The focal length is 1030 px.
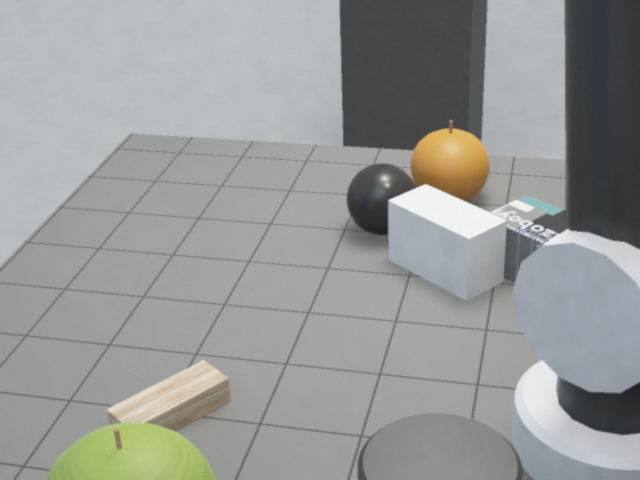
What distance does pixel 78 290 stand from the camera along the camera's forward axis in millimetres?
713

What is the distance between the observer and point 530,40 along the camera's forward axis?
3.305 metres

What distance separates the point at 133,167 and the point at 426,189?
288 millimetres

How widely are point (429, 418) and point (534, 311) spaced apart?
0.121 meters

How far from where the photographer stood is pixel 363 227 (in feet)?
2.466

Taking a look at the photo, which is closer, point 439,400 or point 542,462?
point 542,462

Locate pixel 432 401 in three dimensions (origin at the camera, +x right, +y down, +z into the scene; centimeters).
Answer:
(6.4, 9.3, 59.1)

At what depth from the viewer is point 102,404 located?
0.600 metres

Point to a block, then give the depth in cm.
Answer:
[447, 241], 67.8 cm

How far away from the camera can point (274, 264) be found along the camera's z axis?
28.90 inches

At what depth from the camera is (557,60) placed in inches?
123.30

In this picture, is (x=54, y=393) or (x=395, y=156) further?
(x=395, y=156)

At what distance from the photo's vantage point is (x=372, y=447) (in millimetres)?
381

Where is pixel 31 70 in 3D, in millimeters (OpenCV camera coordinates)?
(-901, -529, 3224)

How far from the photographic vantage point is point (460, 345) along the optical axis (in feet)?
2.096

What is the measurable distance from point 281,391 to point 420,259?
0.511 ft

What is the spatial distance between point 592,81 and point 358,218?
0.326 m
